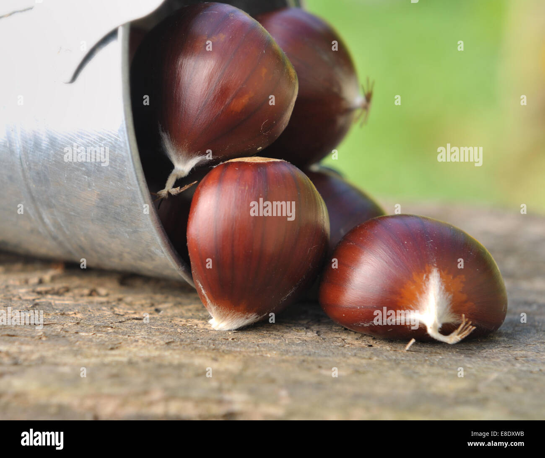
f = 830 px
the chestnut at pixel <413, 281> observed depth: 140 mm
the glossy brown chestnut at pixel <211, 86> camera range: 147 mm
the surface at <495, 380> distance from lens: 129 mm
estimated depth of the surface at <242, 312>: 147 mm
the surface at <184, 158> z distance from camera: 152 mm
